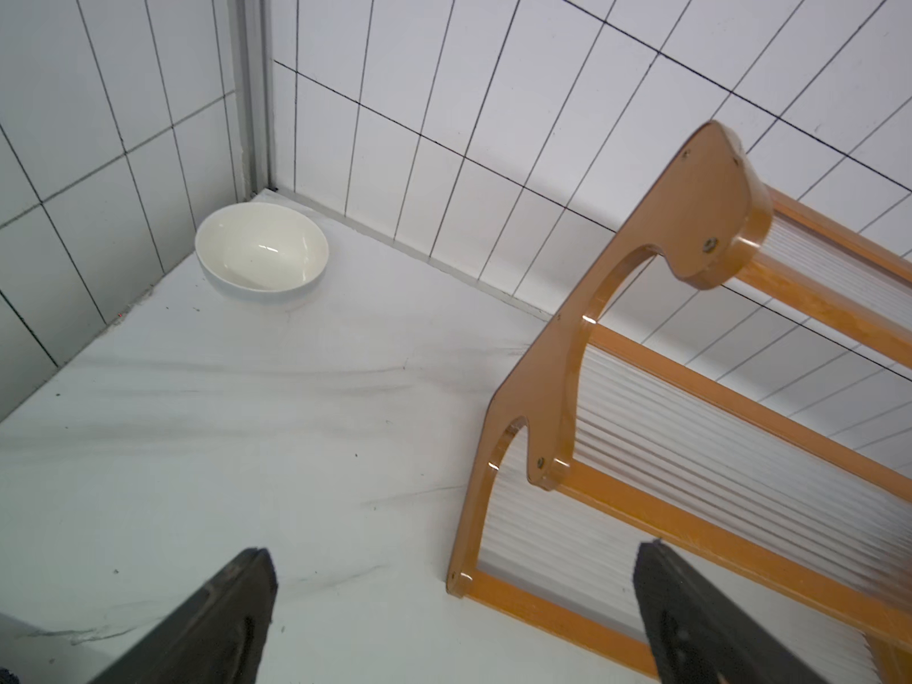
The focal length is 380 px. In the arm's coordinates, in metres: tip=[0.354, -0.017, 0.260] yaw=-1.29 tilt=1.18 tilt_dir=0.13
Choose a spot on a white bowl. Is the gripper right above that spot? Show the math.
White bowl: at (262, 248)
Going straight down, the gripper lands at: (329, 637)
Gap right in the image ≈ -0.137 m
Gap up in the image ≈ 0.343 m
Image right, in the arm's axes = (cos(yaw), sin(yaw)) = (cos(-1.29), sin(-1.29)) = (0.277, -0.961)
Image up, in the arm's axes = (-sin(yaw), cos(yaw)) = (0.961, 0.277)
Move = gap right × image right + gap up × image up = -0.137 × (0.277, -0.961) + 0.343 × (0.961, 0.277) = (0.292, 0.227) m
Goal = tip + move = (0.354, -0.017) + (0.292, 0.227) = (0.646, 0.210) m
Length of the move = √(0.292² + 0.227²) = 0.370 m
Lined up (within 0.02 m)? 0.370 ≥ 0.02, so no
